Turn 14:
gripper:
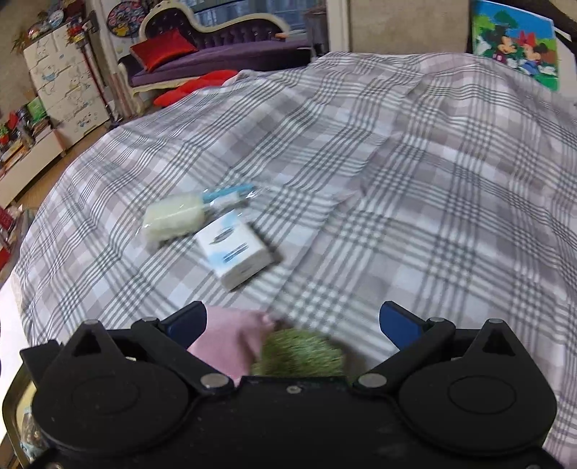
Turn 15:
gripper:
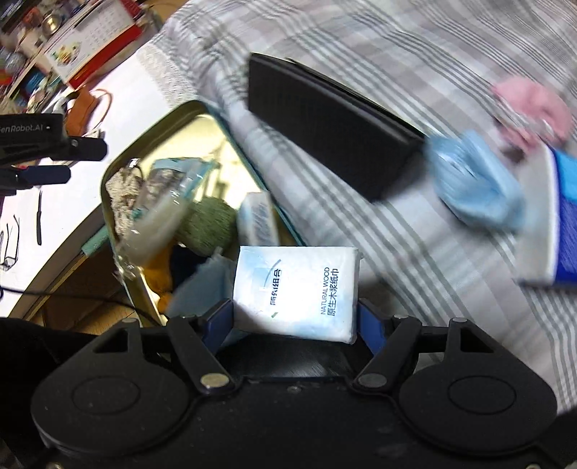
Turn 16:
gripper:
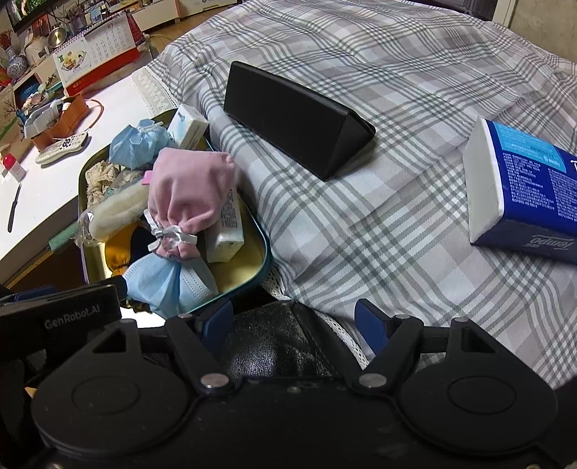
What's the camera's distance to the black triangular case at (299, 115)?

About 21.5 centimetres.

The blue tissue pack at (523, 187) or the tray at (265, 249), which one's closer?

The blue tissue pack.

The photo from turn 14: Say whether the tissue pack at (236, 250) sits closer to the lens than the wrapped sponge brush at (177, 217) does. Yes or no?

yes

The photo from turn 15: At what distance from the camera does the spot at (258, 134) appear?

Roughly 24.6 centimetres.

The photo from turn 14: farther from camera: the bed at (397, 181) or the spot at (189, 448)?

The more distant is the bed at (397, 181).

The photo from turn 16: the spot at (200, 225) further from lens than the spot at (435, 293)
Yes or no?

yes

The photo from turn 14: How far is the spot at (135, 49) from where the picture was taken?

About 133.3 centimetres.

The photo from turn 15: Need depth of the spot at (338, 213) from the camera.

I'd say 21.4 centimetres.

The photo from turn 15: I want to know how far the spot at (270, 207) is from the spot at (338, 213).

7.1 centimetres

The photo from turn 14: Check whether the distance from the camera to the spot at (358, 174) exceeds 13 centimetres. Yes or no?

yes

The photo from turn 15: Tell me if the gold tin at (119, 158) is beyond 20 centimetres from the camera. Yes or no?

yes

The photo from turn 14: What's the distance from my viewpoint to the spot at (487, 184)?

The camera is 31.9 centimetres from the spot at (487, 184).

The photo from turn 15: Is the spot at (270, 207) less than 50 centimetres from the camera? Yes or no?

yes

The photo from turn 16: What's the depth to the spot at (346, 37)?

About 34.5 centimetres.

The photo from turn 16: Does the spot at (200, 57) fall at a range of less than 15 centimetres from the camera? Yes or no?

no

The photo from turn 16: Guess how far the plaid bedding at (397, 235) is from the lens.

It's roughly 20.3 centimetres from the lens.

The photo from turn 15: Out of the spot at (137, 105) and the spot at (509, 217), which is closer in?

Closer: the spot at (509, 217)

